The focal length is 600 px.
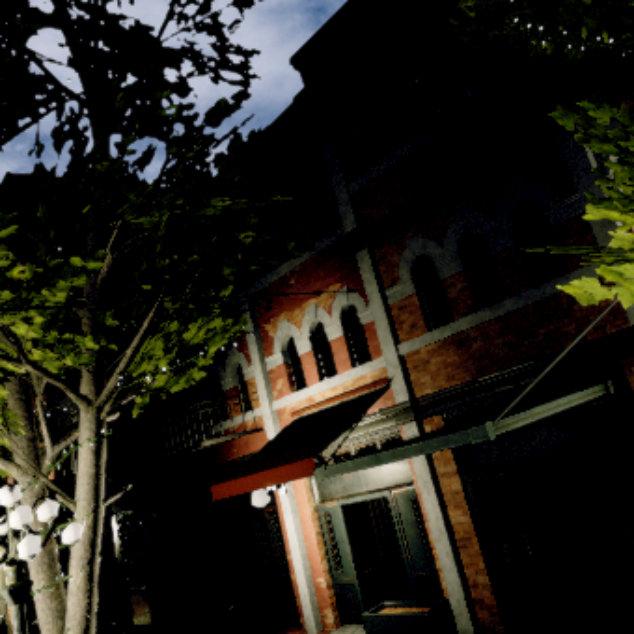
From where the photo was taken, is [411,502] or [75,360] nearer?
[75,360]

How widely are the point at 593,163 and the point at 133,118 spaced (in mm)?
5306

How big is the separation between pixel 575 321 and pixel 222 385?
9.22 meters

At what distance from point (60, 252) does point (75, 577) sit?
17.5 ft

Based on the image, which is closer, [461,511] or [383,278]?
[461,511]

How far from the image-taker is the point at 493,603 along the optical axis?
8493mm

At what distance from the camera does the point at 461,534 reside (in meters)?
8.83

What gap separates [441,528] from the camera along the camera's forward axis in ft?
29.3

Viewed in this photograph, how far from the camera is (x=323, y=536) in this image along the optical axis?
1224 centimetres

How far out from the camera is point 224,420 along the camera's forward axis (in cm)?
1493

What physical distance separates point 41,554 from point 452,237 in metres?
6.99

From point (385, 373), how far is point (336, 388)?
4.37ft

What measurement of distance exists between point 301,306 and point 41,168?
5.11m

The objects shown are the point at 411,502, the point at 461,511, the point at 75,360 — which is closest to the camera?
the point at 75,360

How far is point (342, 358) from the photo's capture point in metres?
11.3

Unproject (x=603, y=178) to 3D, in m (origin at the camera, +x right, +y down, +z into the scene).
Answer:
(1.59, -0.77, 3.04)

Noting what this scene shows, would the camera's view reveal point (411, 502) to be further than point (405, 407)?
Yes

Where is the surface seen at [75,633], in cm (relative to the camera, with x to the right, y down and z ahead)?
(-288, 382, 858)

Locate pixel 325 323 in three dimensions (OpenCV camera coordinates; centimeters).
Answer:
(24, 5, 1156)

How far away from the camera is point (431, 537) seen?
9.88m

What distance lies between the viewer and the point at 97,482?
8.79m

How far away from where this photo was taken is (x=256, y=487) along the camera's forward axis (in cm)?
1007

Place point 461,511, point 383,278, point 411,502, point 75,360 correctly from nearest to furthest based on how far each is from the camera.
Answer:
point 75,360 → point 461,511 → point 383,278 → point 411,502
